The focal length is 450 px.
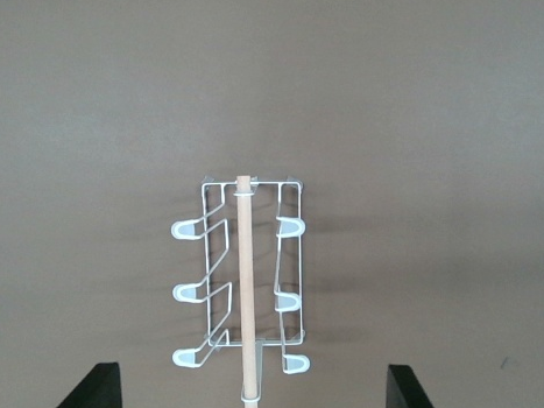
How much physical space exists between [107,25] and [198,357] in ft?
1.539

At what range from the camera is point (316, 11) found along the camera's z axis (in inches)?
23.55

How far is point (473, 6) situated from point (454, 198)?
0.837 feet

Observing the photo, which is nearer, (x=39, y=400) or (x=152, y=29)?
(x=152, y=29)

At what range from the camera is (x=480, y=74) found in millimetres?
604

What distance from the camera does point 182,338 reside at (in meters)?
0.640

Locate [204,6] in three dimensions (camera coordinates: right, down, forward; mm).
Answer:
(-88, -257, 599)

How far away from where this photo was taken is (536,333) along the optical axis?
0.636 metres

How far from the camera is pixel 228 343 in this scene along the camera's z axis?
63.0 centimetres

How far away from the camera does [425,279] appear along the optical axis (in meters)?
0.630

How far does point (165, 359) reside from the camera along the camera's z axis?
2.110 feet

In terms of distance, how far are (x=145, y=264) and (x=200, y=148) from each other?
7.03 inches

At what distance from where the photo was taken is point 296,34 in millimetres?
601

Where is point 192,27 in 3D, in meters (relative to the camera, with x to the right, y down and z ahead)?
(-0.103, -0.231, 0.602)

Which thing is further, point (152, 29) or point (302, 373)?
point (302, 373)

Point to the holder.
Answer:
[260, 344]

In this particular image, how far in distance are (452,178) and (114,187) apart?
0.463 metres
